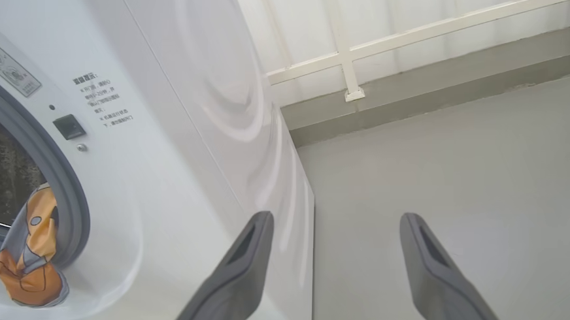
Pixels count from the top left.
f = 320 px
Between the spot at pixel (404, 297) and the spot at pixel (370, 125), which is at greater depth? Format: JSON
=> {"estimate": "spot at pixel (370, 125)"}
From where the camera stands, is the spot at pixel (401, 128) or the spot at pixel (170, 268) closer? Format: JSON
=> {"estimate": "spot at pixel (170, 268)"}
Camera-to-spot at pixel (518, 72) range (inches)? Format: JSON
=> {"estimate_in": 37.8}
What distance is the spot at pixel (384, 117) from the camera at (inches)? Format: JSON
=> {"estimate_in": 42.8}
